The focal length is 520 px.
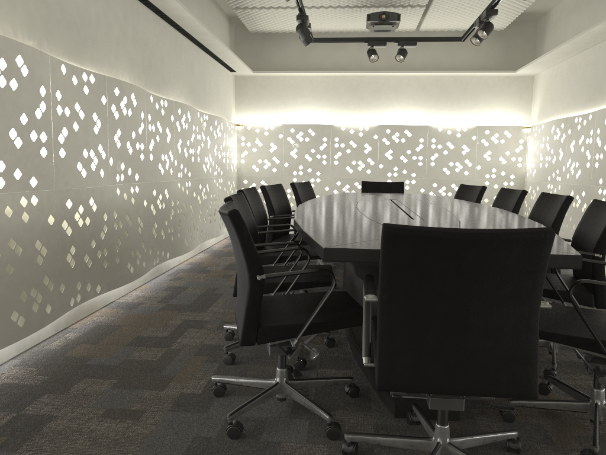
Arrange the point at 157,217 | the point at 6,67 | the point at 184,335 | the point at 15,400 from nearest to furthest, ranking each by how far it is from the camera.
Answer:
the point at 15,400, the point at 6,67, the point at 184,335, the point at 157,217

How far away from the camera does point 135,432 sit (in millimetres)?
1758

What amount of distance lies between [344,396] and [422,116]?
5.13 m

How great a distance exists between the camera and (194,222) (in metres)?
4.96

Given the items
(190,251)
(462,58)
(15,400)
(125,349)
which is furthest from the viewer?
(462,58)

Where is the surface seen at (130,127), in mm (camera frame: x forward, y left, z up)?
(3471, 1141, 660)

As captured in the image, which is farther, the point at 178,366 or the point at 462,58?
the point at 462,58

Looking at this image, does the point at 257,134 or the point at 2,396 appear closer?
the point at 2,396

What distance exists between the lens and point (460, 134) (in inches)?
253

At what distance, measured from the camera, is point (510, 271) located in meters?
1.30

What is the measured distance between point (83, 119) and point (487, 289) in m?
2.40

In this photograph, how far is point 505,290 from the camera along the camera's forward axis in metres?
1.31

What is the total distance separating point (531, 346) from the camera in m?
1.34

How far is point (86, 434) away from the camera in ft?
5.71

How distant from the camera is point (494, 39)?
6388 millimetres

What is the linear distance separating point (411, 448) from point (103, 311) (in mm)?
2223

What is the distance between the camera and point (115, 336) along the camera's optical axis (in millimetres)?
2731

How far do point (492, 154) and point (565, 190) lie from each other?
53.9 inches

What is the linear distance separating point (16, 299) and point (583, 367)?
2.56 meters

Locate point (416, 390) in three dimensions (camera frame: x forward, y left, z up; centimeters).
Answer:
(137, -29, -42)

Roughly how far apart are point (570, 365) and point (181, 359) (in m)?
1.79

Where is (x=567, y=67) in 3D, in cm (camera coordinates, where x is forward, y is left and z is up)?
(540, -272, 164)

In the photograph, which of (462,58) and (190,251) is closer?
(190,251)
